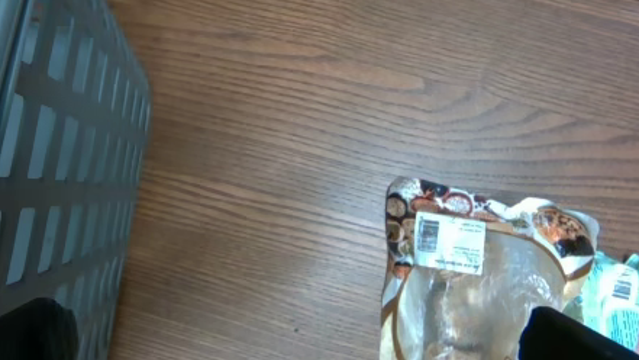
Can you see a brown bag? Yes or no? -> Yes.
